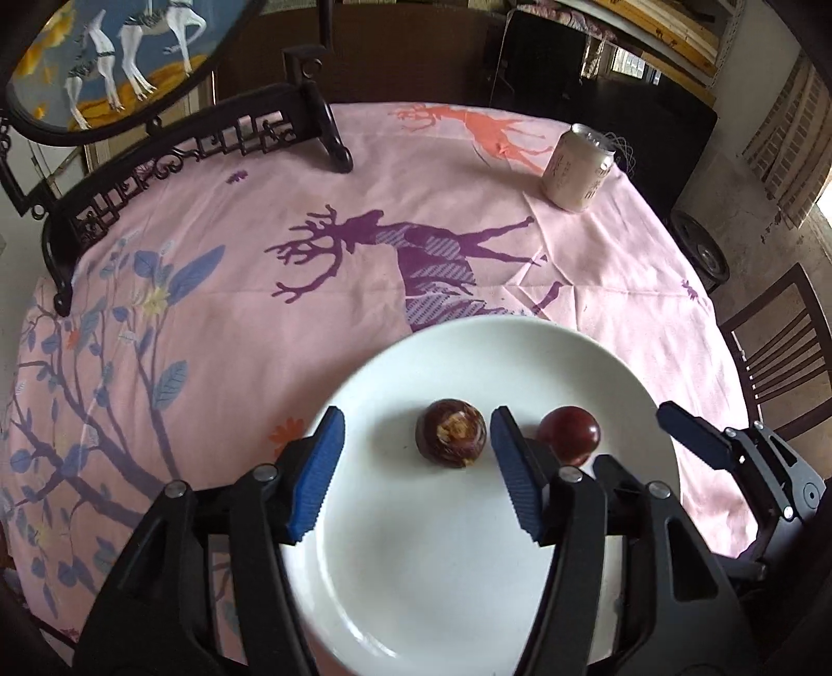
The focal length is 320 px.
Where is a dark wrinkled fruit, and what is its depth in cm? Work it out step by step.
Position in the image: (449, 428)
Opposite edges: (438, 463), (463, 401)
Span in the image = √((463 - 438)² + (463 - 401)²) = 67 px
Real span ≈ 3.7 cm
Depth = focal length × real span / span in the image = 320 × 3.7 / 67 = 17.7 cm
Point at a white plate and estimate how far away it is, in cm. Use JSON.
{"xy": [417, 573], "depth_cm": 14.3}
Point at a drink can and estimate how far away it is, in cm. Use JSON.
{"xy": [582, 160], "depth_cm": 25.8}
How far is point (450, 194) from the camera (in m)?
0.296
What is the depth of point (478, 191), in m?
0.304
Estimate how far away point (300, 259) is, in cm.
23.5
